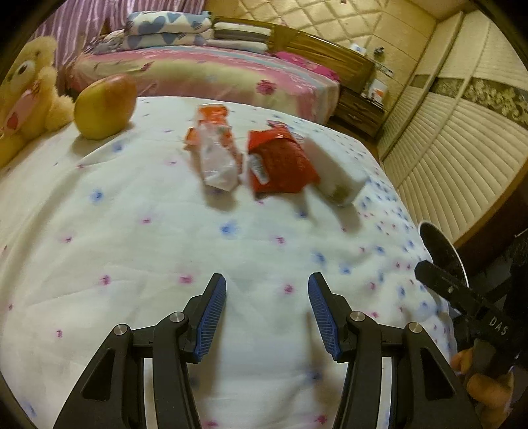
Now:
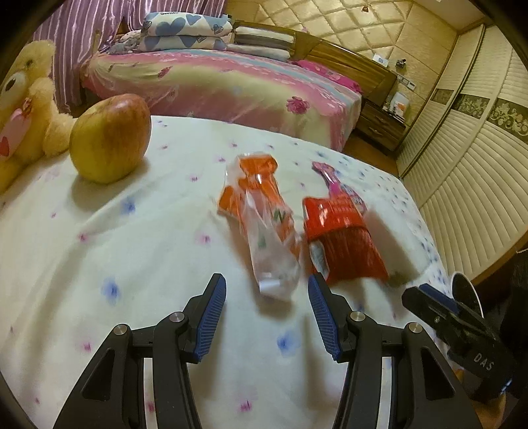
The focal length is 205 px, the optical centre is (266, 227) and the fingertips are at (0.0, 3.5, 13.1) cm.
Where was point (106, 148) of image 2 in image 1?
[104, 107]
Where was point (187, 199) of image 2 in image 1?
[161, 142]
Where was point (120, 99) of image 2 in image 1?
[115, 76]
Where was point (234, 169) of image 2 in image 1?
[196, 117]
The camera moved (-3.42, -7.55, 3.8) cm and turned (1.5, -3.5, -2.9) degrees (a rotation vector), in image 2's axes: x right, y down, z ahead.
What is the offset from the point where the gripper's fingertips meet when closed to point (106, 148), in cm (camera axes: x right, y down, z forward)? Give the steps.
In image 1: (104, 107)
Lens distortion: too large to triangulate
Depth ≈ 12.5 cm
Right of the camera ≈ -13.8 cm
Down from the camera ≈ -6.7 cm
Offset = (right, down, depth) − fingertips = (-13.8, -6.7, 12.5) − (0.0, 3.5, 13.1) = (-13.8, -10.2, -0.6) cm
Is that point where the fingertips would close? no
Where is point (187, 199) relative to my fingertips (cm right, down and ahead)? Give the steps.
In image 1: (161, 142)
Lens distortion: too large to triangulate
Depth ≈ 17.5 cm
Right of the camera ≈ -7.2 cm
Down from the camera ≈ -2.5 cm
Offset = (right, down, depth) − fingertips = (-7.2, -2.5, 17.5) − (0.0, 3.5, 13.1) = (-7.2, -6.0, 4.4) cm
Is that point where the fingertips would close? no
